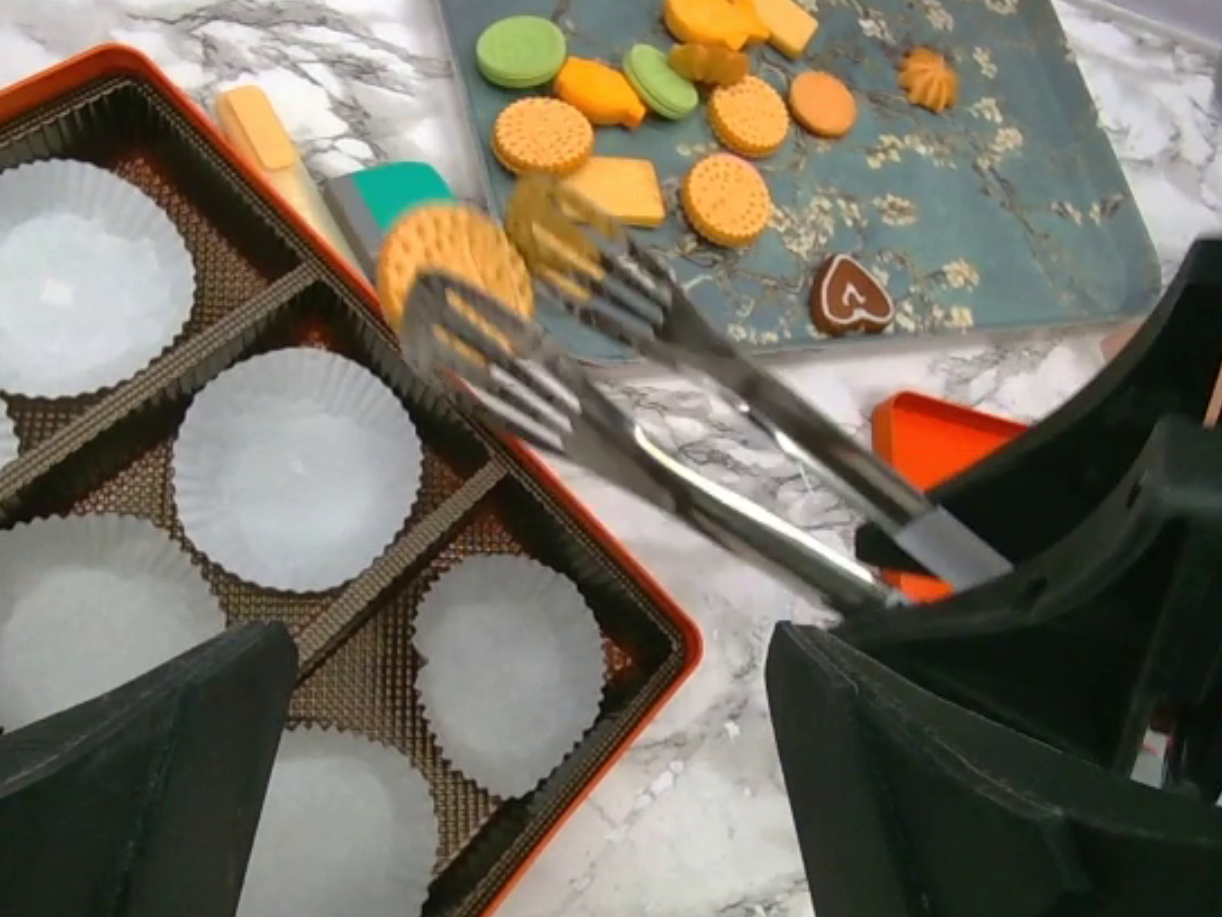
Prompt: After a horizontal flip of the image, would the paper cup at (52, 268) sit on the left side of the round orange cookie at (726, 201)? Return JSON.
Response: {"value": "no"}

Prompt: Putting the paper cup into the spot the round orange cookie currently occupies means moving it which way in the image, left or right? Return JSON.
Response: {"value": "right"}

